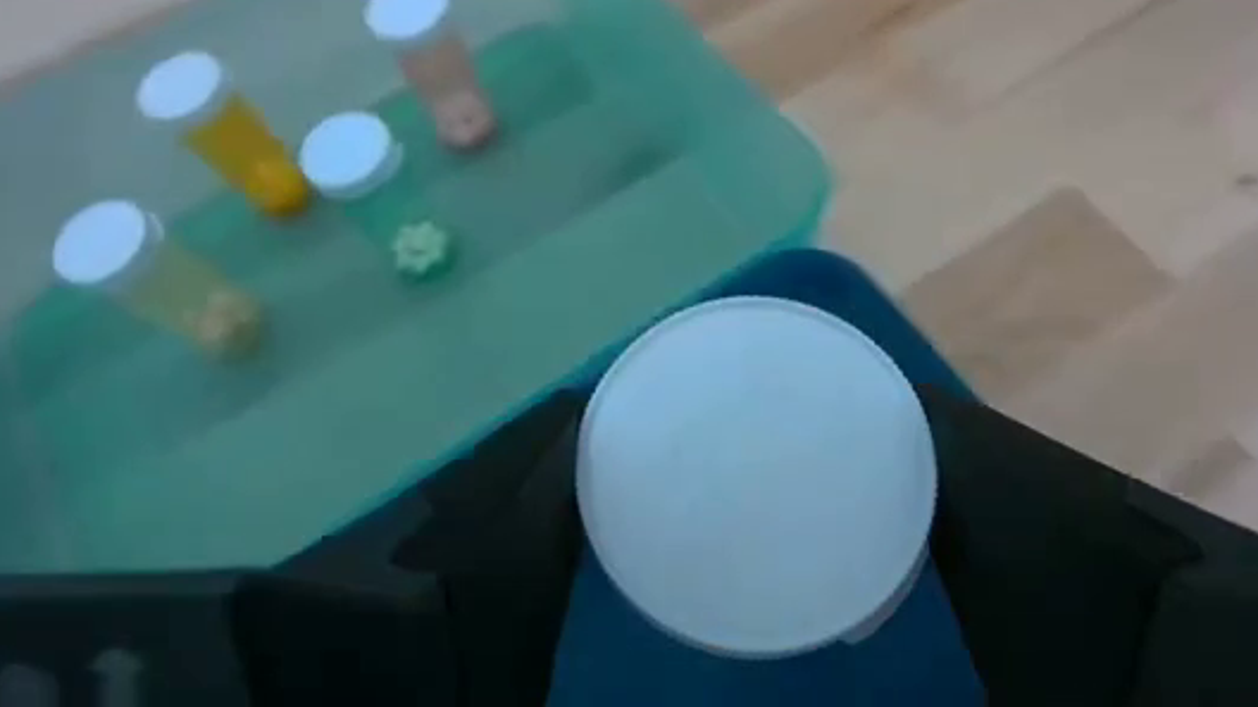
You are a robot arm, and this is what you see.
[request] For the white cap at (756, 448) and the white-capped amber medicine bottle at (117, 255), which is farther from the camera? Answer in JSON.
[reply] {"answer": "white-capped amber medicine bottle"}
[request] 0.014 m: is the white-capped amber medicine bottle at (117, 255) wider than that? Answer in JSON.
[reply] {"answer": true}
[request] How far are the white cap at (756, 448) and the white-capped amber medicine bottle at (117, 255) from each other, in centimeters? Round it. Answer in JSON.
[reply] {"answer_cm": 21}
